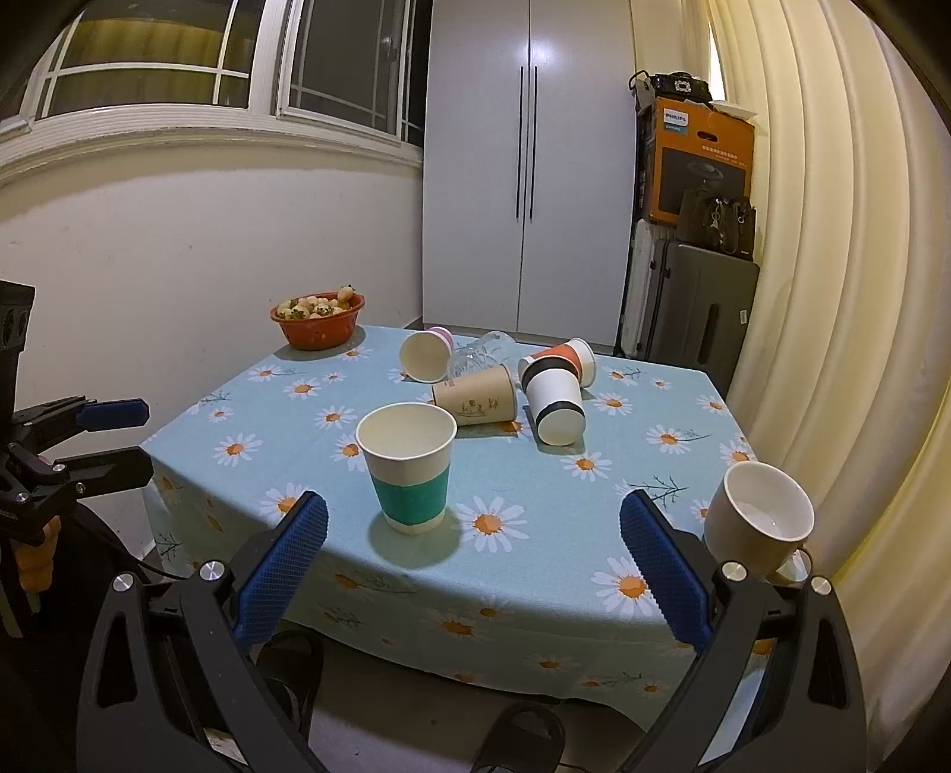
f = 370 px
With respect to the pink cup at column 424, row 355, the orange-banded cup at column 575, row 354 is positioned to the right in the frame.
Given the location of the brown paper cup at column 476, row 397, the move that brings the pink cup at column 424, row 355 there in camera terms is 7.2 centimeters right, 5.8 centimeters down and 11.4 centimeters back.
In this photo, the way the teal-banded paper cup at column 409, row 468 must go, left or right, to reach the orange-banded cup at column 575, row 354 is right.
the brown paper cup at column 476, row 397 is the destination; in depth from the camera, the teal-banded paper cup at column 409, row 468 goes farther
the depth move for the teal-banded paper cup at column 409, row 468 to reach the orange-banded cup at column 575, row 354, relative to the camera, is farther
